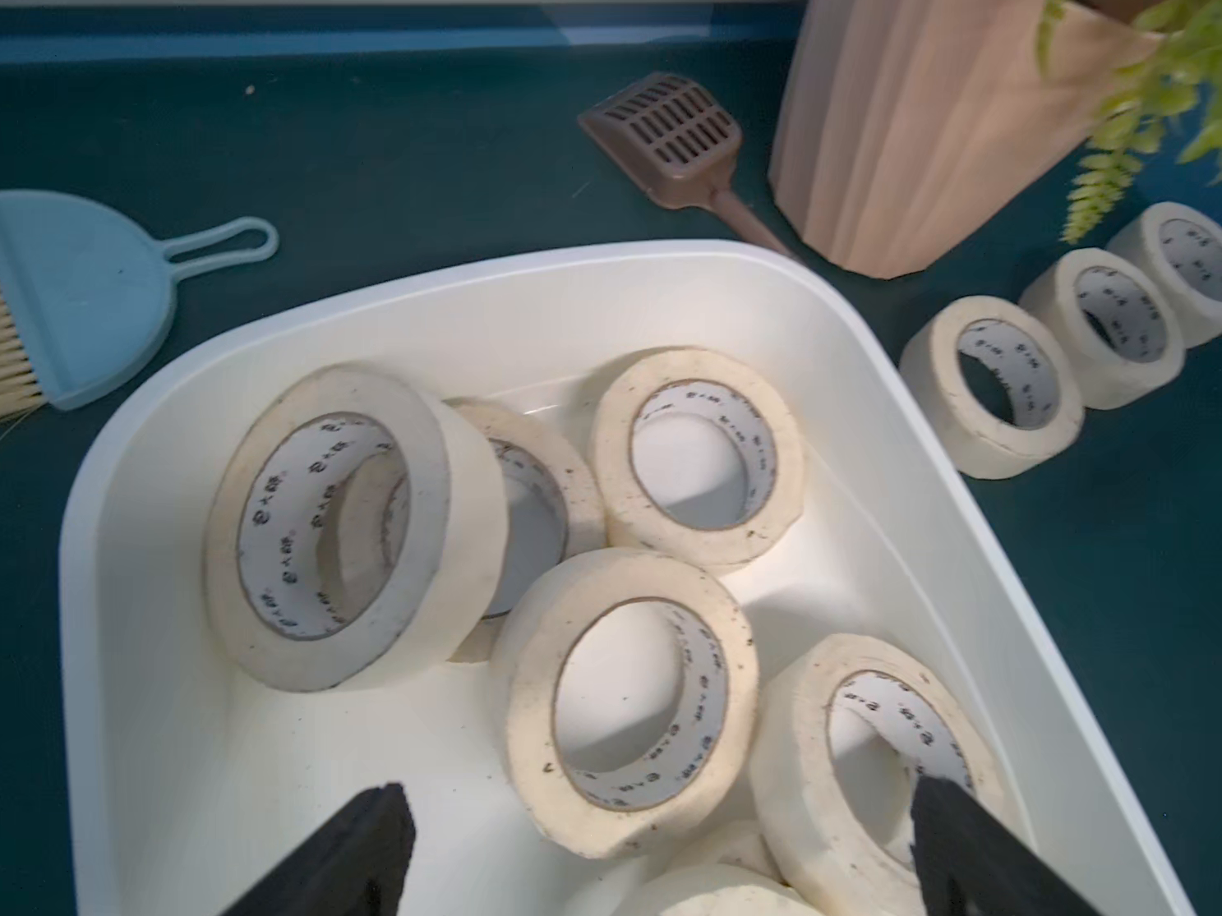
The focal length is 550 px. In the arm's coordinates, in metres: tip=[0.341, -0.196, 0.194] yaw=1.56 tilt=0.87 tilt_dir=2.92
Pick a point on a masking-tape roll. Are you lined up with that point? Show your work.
Masking-tape roll: pixel (308, 631)
Spot straight below the gripper: (575, 723)
Offset right in the image ≈ -0.102 m
Offset up in the image ≈ 0.032 m
Image right, in the arm's axes = (cos(yaw), sin(yaw)) = (cos(1.56), sin(1.56)) = (0.011, 1.000)
Image up, in the arm's axes = (-sin(yaw), cos(yaw)) = (-1.000, 0.011)
Move = offset right × image right + offset up × image up = -0.102 × (0.011, 1.000) + 0.032 × (-1.000, 0.011) = (-0.033, -0.102) m
New position = tip + move = (0.341, -0.196) + (-0.033, -0.102) = (0.308, -0.298) m
Length of the move = √((-0.033)² + (-0.102)²) = 0.107 m
Lined up (within 0.02 m)? 0.107 ≥ 0.02, so no
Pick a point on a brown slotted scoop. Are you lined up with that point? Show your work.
Brown slotted scoop: pixel (659, 127)
Spot straight below the gripper: (575, 723)
Offset right in the image ≈ 0.033 m
Offset up in the image ≈ 0.337 m
Image right, in the arm's axes = (cos(yaw), sin(yaw)) = (cos(1.56), sin(1.56)) = (0.011, 1.000)
Image up, in the arm's axes = (-sin(yaw), cos(yaw)) = (-1.000, 0.011)
Move = offset right × image right + offset up × image up = 0.033 × (0.011, 1.000) + 0.337 × (-1.000, 0.011) = (-0.337, 0.037) m
New position = tip + move = (0.341, -0.196) + (-0.337, 0.037) = (0.004, -0.159) m
Length of the move = √((-0.337)² + 0.037²) = 0.339 m
Lined up (within 0.02 m)? 0.339 ≥ 0.02, so no
